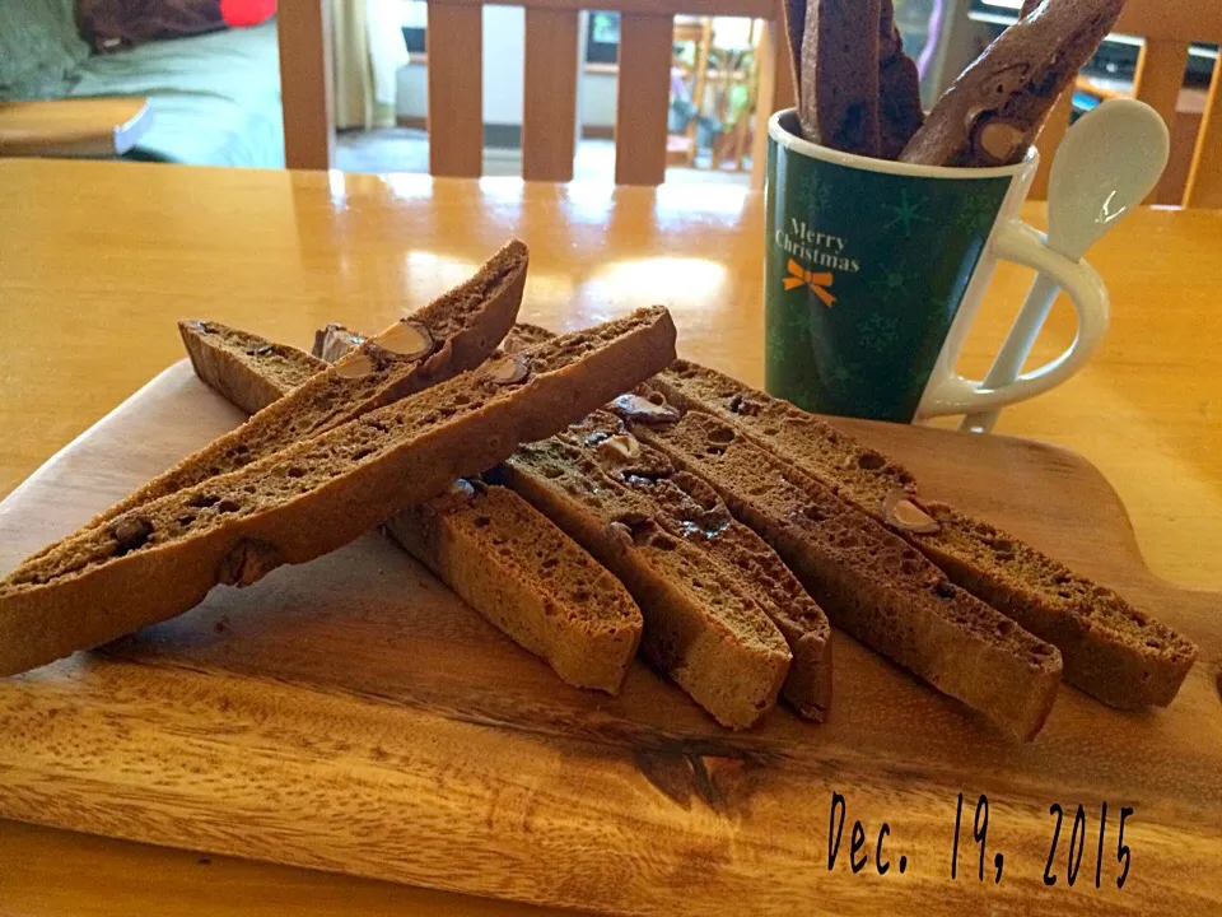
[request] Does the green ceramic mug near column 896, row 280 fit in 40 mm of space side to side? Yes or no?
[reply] no
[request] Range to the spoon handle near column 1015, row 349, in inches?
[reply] The camera is separated from the spoon handle near column 1015, row 349 by 19.6 in.
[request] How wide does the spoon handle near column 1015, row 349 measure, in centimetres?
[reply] The spoon handle near column 1015, row 349 is roughly 0.9 cm across.
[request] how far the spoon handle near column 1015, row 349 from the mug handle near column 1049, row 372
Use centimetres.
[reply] The 3D distance between the spoon handle near column 1015, row 349 and the mug handle near column 1049, row 372 comes to 1.9 cm.
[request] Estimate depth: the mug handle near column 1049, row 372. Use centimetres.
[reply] In this image, the depth of the mug handle near column 1049, row 372 is roughly 48.3 cm.
